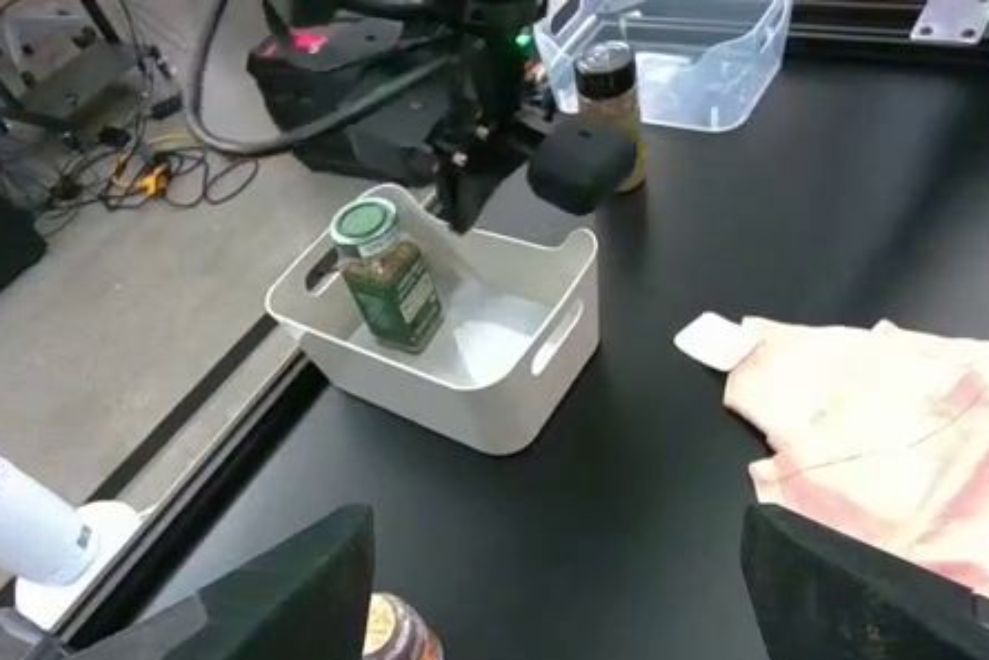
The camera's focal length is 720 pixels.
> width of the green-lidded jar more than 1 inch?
yes
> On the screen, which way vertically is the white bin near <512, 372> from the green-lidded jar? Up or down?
down
